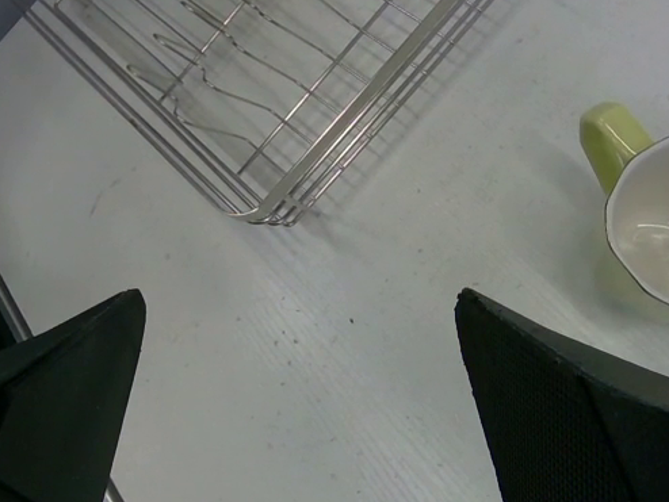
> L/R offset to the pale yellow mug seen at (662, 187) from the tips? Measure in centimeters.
right 18.0 centimeters
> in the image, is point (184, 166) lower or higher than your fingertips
higher
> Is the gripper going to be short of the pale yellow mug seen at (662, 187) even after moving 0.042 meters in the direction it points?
yep
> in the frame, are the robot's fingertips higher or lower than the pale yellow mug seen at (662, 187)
lower
